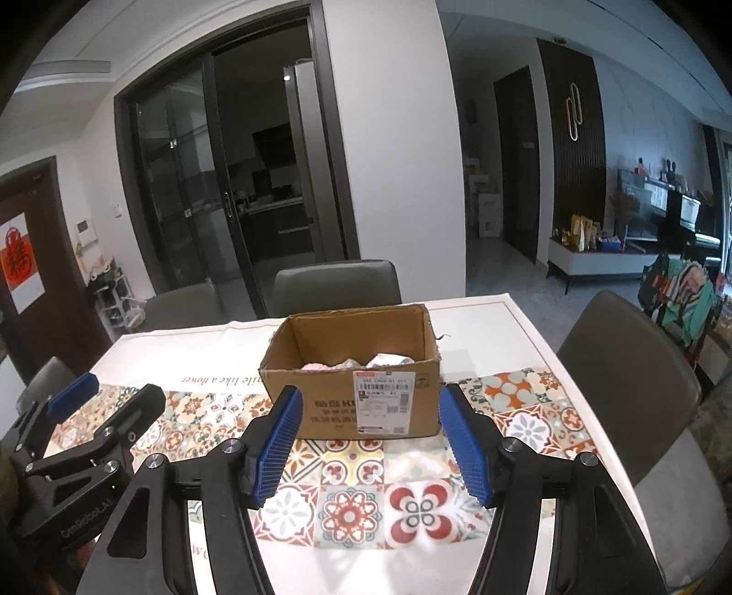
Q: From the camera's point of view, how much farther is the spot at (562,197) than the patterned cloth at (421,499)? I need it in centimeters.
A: ~158 centimeters
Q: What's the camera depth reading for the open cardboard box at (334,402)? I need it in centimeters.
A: ~35 centimeters
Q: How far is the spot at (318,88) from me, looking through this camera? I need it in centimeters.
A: ~107 centimeters
